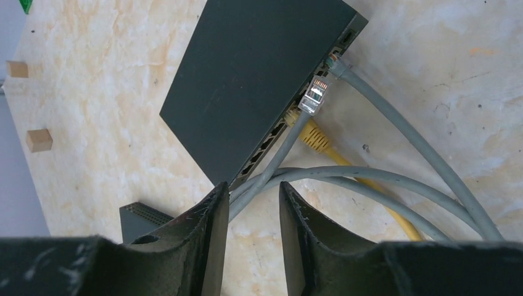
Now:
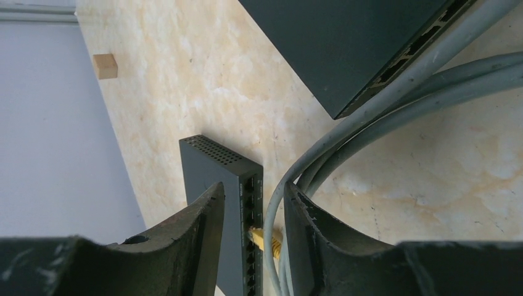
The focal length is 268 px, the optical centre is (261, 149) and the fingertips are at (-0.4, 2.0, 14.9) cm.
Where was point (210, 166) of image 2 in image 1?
[146, 228]
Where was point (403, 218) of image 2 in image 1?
[269, 248]
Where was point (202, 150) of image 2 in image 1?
[140, 215]
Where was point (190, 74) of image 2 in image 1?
[129, 156]
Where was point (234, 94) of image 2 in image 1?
[164, 172]
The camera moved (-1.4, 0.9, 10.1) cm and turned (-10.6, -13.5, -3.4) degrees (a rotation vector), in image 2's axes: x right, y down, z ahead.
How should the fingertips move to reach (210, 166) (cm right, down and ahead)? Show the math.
Same point in image 1: (146, 228)
Lens distortion: small
With the camera's turn undone = (146, 228) rotated by (10.6, 13.5, 3.4) degrees = (215, 168)
Shift in x = 215 - 210 = 5 px, too small to triangulate
Depth: about 22.7 cm
Right of the camera = (x - centre x) * depth / focal length = (210 - 261) * 22.7 / 268 = -4.3 cm
Down from the camera = (y - centre y) * depth / focal length = (166 - 149) * 22.7 / 268 = 1.4 cm
Offset = (right, down, depth) - fingertips = (-4.3, 1.4, 22.7) - (-0.4, 2.0, 14.9) = (-3.9, -0.6, 7.8) cm
Would closing now pinch that exact spot? no
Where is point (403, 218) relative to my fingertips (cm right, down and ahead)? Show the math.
Same point in image 1: (269, 248)
Lens distortion: small
With the camera's turn undone = (269, 248) rotated by (10.6, 13.5, 3.4) degrees = (328, 199)
Shift in x = 328 - 403 = -75 px
Pixels from centre = 328 - 261 = 67 px
Depth = (focal length * move right - pixels from centre * move ahead) / shift = (268 * (-1.4) - 67 * 10.1) / (-75) = (-375.2 - 676.7) / (-75) = -1051.9 / (-75) = 14.0 cm
Right of the camera = (x - centre x) * depth / focal length = (403 - 261) * 14.0 / 268 = 7.4 cm
Down from the camera = (y - centre y) * depth / focal length = (218 - 149) * 14.0 / 268 = 3.6 cm
Offset = (right, down, depth) - fingertips = (7.4, 3.6, 14.0) - (-0.4, 2.0, 14.9) = (7.8, 1.6, -0.9) cm
Would closing now pinch that exact spot? no
